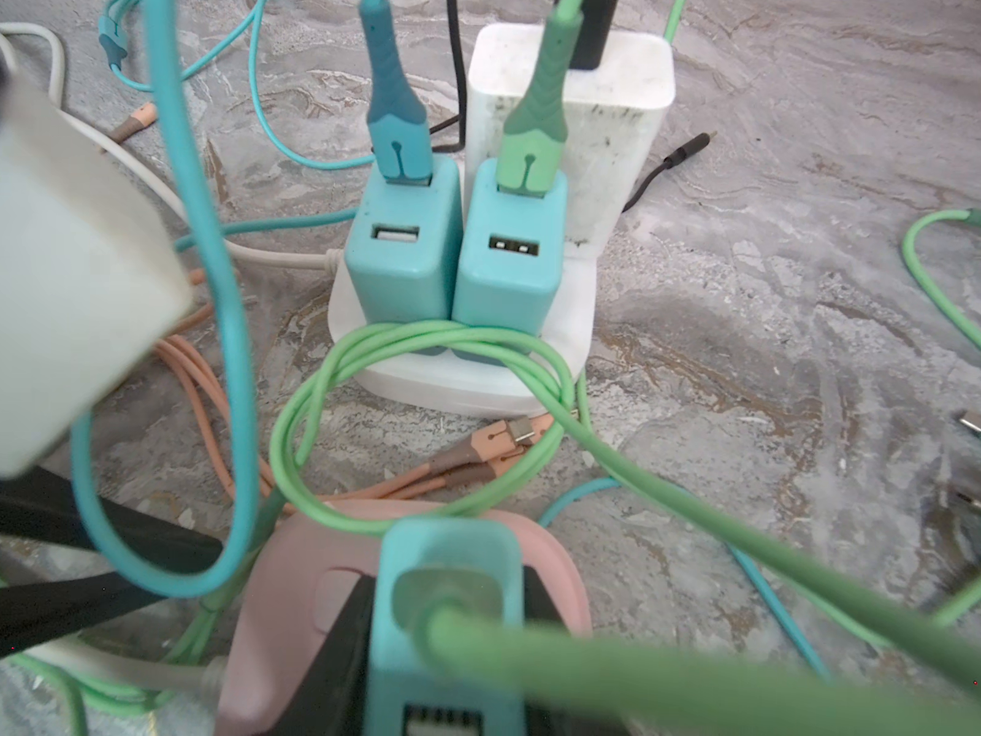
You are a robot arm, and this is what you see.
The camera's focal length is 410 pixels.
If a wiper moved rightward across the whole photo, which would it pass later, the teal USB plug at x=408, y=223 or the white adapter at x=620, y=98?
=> the white adapter
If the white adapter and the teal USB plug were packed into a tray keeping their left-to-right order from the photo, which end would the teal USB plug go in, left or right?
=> left
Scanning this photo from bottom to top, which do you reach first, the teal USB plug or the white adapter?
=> the teal USB plug
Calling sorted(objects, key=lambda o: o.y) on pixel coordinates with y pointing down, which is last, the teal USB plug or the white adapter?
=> the teal USB plug
